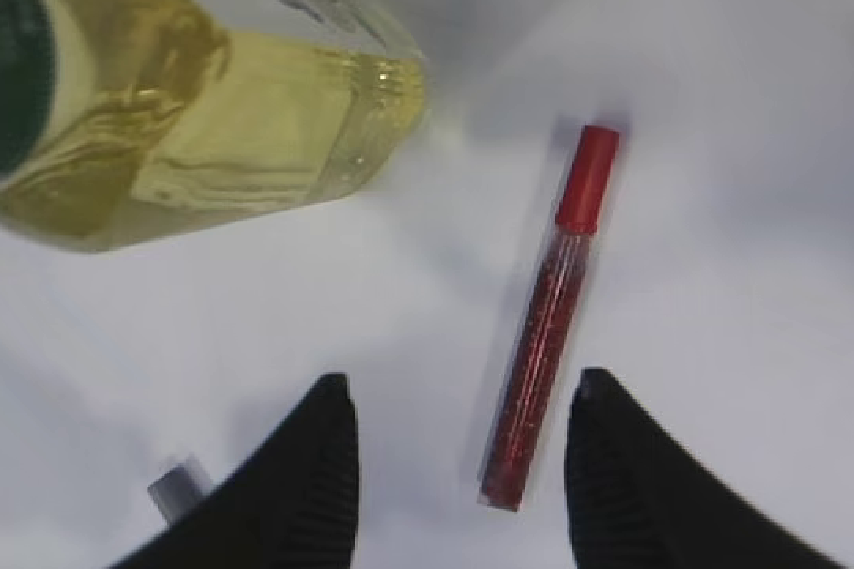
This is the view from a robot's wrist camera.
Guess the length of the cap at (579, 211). 34 mm
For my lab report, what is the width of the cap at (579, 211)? 12 mm
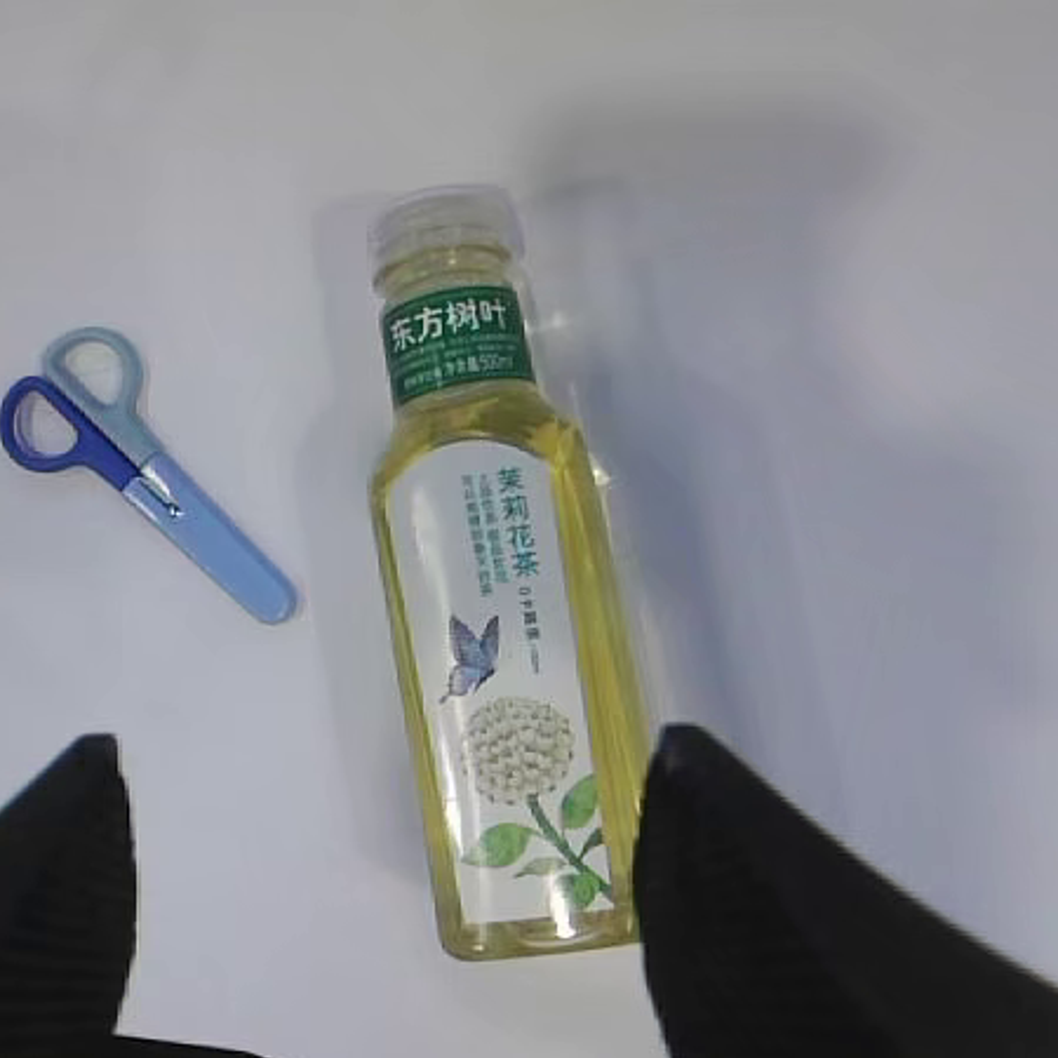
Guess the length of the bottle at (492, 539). 201 mm
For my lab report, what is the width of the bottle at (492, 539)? 59 mm
